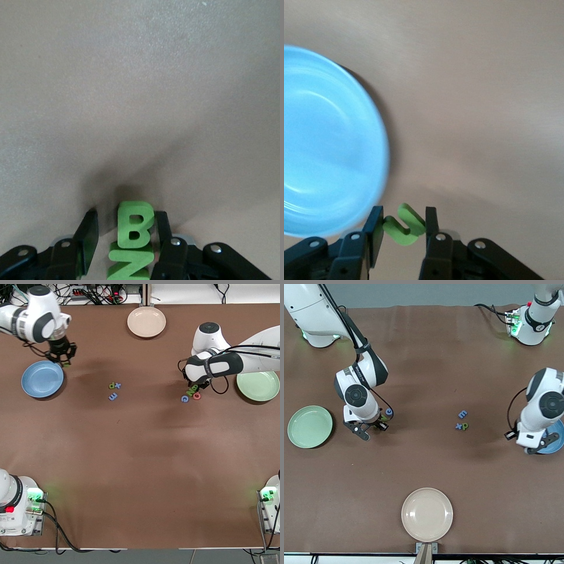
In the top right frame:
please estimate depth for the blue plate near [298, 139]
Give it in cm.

24.4

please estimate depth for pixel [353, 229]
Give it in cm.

26.2

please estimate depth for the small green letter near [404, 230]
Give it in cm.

15.7

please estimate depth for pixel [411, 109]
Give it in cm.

23.3

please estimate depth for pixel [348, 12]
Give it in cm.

21.9

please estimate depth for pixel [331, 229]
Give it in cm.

23.6

